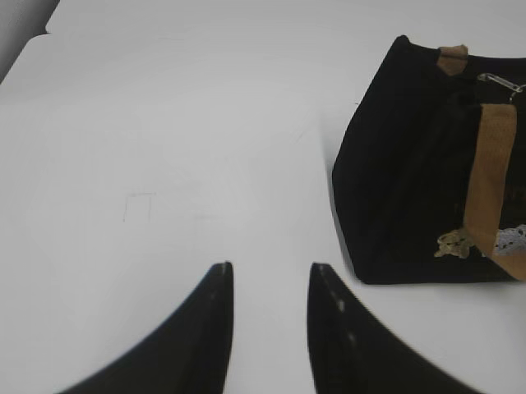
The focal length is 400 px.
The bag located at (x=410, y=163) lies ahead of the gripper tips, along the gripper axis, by 13 centimeters.
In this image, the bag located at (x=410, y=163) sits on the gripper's right.
